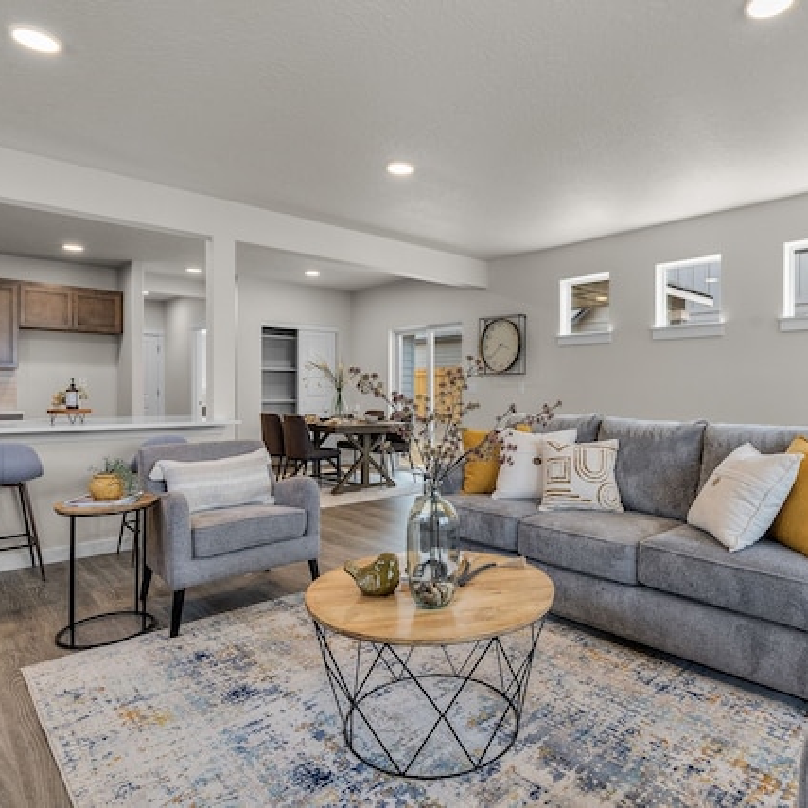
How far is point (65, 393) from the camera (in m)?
4.24
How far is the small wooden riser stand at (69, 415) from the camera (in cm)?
428.9
